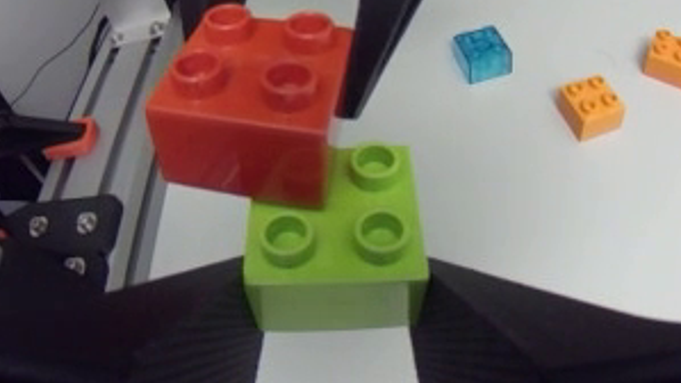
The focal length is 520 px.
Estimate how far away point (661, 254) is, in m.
0.234
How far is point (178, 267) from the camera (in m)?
0.292
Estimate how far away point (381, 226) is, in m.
0.098
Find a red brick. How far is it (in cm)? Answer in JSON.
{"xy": [251, 106], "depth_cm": 8.8}
